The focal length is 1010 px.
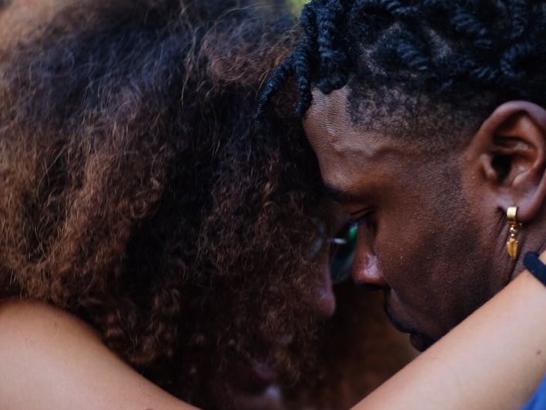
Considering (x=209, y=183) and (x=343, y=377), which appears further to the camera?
(x=343, y=377)

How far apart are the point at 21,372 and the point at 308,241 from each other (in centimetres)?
61

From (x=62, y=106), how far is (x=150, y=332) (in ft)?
1.57

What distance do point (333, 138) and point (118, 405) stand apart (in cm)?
58

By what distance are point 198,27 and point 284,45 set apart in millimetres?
206

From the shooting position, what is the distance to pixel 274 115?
6.52ft

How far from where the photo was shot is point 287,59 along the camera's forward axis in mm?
1835

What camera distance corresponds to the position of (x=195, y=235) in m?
2.01

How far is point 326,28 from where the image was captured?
1699 millimetres

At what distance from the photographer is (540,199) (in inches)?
63.5

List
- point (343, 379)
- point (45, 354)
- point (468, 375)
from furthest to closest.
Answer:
1. point (343, 379)
2. point (45, 354)
3. point (468, 375)

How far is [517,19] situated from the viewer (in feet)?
5.05

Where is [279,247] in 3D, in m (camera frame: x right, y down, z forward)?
(0.01, 0.09, 2.03)

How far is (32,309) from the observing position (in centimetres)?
193

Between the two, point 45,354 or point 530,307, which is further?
point 45,354

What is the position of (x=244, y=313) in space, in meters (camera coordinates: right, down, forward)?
(-0.06, 0.22, 2.09)

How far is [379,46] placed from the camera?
166 cm

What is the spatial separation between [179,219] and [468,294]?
0.61 metres

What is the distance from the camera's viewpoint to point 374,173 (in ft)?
5.56

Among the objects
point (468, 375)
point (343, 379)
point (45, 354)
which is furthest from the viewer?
point (343, 379)

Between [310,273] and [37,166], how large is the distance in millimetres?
584

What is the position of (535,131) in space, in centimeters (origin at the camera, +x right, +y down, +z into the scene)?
(42, -12, 159)

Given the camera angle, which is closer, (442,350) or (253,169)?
(442,350)
